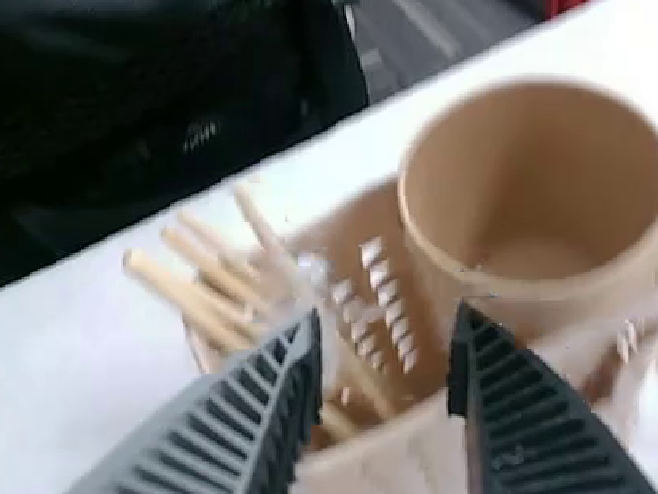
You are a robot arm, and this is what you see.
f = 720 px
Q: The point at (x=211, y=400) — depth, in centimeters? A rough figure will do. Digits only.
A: 10
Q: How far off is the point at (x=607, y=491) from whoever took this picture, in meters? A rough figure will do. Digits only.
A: 0.09
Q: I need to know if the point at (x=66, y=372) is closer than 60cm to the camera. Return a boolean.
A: true
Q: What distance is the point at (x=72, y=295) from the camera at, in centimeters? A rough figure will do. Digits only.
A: 39
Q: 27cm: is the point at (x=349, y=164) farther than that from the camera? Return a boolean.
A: true
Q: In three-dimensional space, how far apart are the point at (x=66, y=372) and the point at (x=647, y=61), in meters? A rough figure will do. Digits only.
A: 0.34
